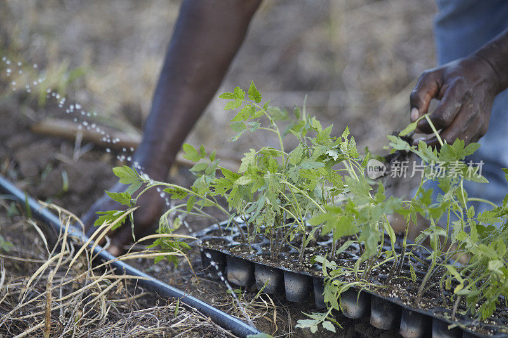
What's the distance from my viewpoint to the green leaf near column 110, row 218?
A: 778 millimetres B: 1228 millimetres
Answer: A
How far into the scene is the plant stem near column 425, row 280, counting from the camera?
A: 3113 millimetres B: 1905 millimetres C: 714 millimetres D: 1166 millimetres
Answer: C
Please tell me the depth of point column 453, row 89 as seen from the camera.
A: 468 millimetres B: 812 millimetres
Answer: B
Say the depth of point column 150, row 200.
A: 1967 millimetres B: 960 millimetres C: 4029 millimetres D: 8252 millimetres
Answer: B
